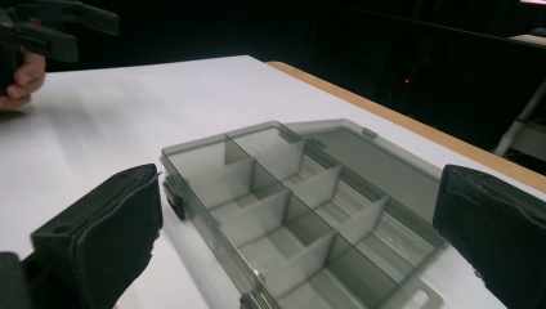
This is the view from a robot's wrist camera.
[INFO] camera depth of the point at [184, 272] (inches): 7.7
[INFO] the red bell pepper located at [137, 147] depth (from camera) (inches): Not in frame.
[INFO] distant one of the point at [228, 110], the point at [186, 200]: point at [228, 110]
[INFO] Euclidean distance the box located at [283, 206] to the point at [415, 216] (inches): 3.9
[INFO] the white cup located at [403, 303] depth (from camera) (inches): Not in view.
